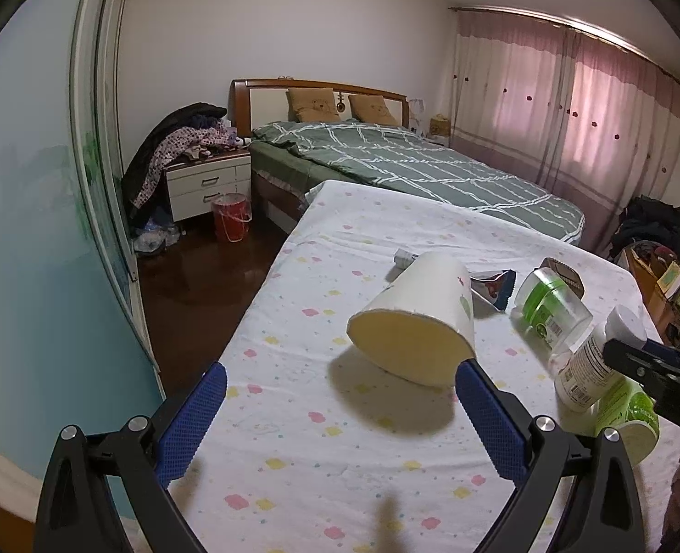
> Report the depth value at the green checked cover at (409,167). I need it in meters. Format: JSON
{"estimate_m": 1.42}
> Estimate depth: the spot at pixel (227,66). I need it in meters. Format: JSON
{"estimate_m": 1.54}
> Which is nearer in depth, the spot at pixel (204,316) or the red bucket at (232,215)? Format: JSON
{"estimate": "spot at pixel (204,316)"}
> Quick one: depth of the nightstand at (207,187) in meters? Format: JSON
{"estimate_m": 1.60}
